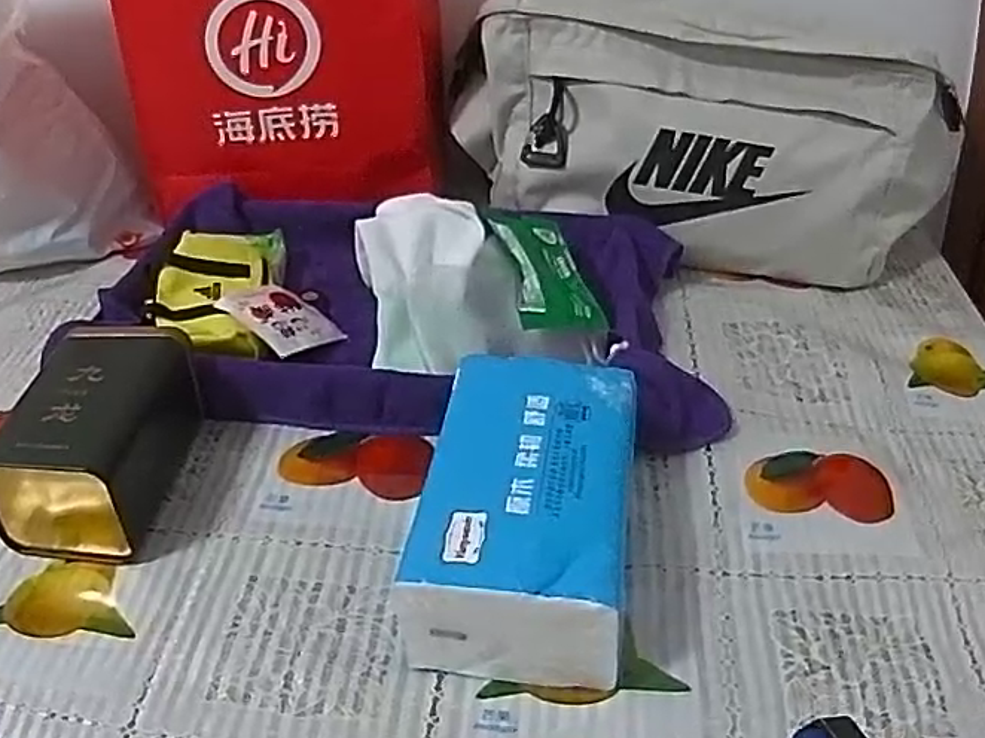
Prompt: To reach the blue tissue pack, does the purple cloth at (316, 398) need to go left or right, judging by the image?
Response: right

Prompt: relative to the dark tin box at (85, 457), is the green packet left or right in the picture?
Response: right

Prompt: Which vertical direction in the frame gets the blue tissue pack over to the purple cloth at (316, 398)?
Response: up

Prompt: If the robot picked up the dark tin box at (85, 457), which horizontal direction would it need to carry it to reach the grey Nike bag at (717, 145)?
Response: right

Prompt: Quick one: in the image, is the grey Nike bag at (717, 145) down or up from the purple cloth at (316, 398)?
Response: up

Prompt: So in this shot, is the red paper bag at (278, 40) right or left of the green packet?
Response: left

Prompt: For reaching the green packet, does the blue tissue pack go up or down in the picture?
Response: up

